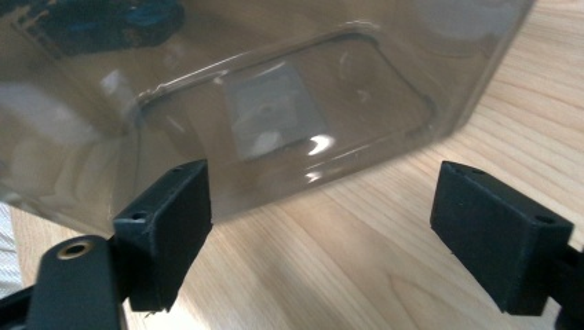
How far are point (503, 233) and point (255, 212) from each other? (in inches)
That's roughly 4 inches.
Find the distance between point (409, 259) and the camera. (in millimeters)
118 millimeters from the camera.
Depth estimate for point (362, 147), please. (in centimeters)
The depth is 15 centimeters.
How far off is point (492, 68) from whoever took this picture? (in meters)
Close to 0.17 meters.
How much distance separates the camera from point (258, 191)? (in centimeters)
Looks like 15 centimeters.
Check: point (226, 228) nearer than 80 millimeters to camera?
no
